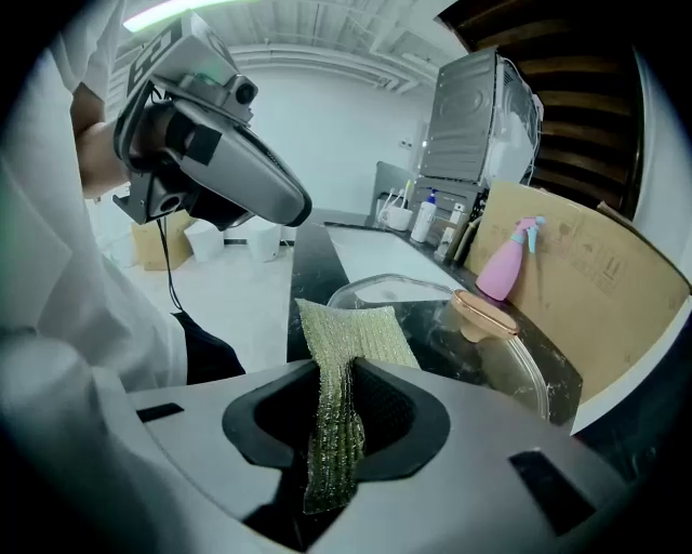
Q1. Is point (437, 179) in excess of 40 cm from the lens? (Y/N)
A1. Y

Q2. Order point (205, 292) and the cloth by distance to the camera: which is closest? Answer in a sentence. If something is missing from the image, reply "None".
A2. Comparing point (205, 292) and the cloth, the smaller distance from the camera belongs to the cloth.

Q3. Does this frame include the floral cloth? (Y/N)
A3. N

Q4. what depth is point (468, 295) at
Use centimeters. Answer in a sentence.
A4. From the viewpoint of this photo, point (468, 295) is 14.3 cm away.

